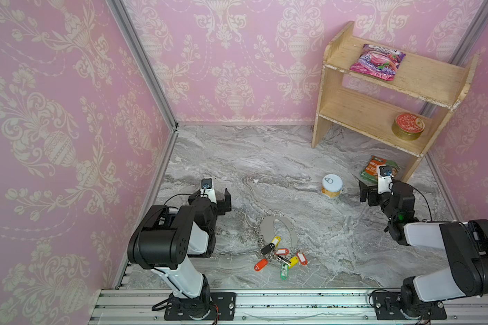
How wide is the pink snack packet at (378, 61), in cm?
12.3
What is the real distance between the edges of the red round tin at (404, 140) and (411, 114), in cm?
10.2
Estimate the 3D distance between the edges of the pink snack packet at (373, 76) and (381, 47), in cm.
11.4
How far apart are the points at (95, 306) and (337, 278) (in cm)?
72.9
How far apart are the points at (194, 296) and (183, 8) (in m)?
0.88
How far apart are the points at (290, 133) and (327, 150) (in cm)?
19.0
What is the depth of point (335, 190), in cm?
93.9
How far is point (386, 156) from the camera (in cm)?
111.6
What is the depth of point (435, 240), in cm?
56.7
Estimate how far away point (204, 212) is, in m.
0.72
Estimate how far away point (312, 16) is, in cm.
89.0
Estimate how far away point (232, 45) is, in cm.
97.0
